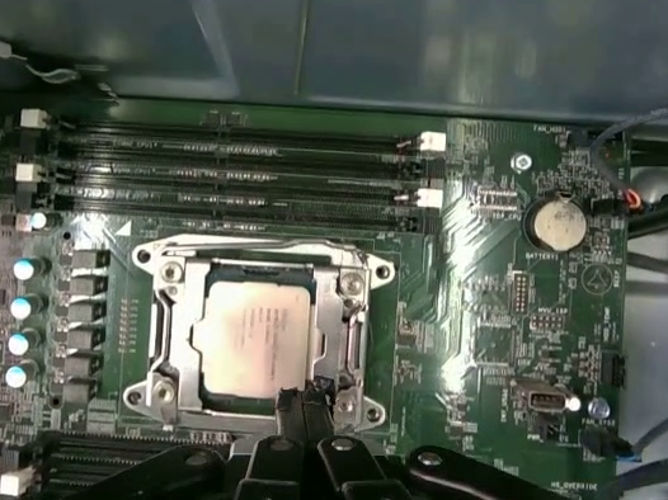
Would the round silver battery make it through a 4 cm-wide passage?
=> Yes.
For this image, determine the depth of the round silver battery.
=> Around 19.4 cm.
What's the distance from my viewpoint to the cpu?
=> Around 19.2 cm.
